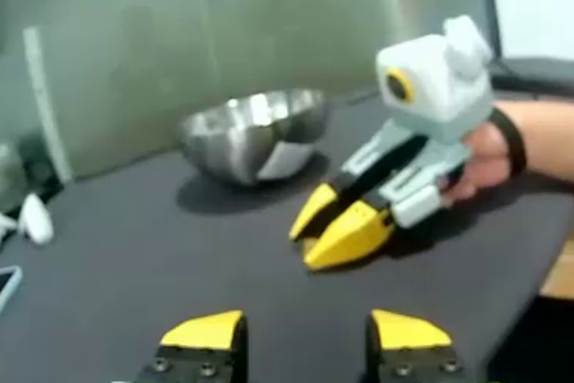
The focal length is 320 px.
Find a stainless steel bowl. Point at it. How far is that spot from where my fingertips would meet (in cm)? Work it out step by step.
Where the fingertips would meet: at (301, 284), depth ≈ 12.4 cm
Stainless steel bowl: at (255, 140), depth ≈ 31.0 cm
Forward = object depth - fingertip depth = 31.0 - 12.4 = 18.6 cm
Right of the fingertips ≈ -4.8 cm
Down from the fingertips ≈ -7.0 cm
Distance = √(forward² + right² + down²) = √(18.6² + (-4.8)² + (-7.0)²) = 20.4 cm
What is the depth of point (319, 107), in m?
0.347
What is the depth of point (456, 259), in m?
0.204
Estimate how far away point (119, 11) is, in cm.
58.5
